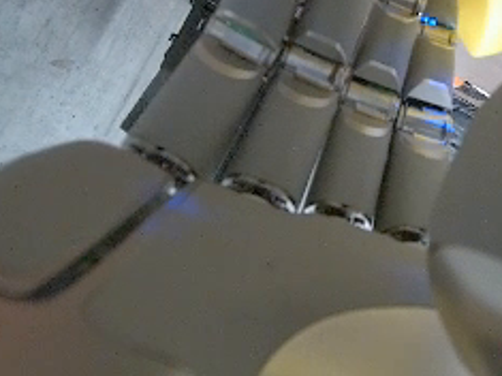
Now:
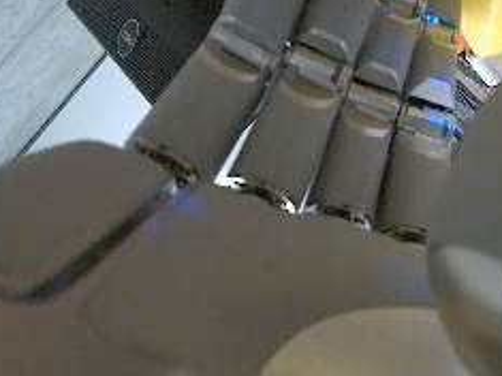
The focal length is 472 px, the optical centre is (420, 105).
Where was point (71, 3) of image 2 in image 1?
[124, 125]
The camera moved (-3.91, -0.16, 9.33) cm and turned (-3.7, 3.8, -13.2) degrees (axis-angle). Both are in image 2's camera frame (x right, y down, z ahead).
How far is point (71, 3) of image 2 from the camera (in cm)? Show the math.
In image 1: (124, 125)
Lens distortion: small, but non-square pixels can throw off triangulation
Estimated depth: about 96.7 cm
